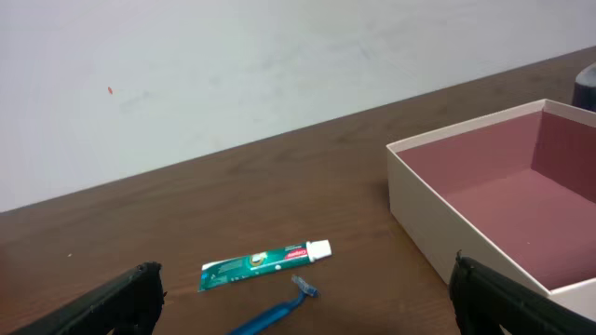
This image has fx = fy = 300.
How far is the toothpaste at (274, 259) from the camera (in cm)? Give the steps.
True size: about 14.4 cm
Opposite edges: (201, 278), (330, 245)
Apparent size = sqrt((330 - 201)^2 + (278 - 245)^2) = 133 px
Depth = focal length * true size / apparent size = 300 * 14.4 / 133 = 32.5 cm
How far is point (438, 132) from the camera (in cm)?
32.6
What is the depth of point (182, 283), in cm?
33.2
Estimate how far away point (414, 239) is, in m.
0.305
